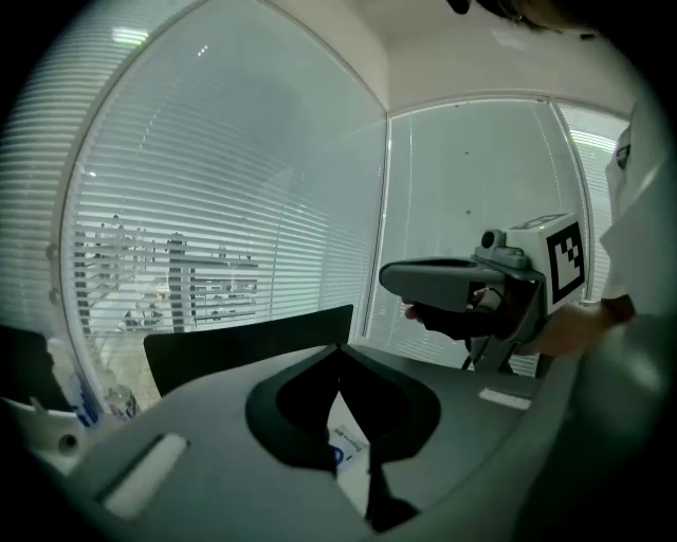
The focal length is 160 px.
point (317, 241) observed depth (centimeters): 58.6
point (273, 341) observed depth (centimeters): 46.2
point (399, 147) observed depth (centimeters): 85.7
point (441, 294) observed depth (centimeters): 10.7
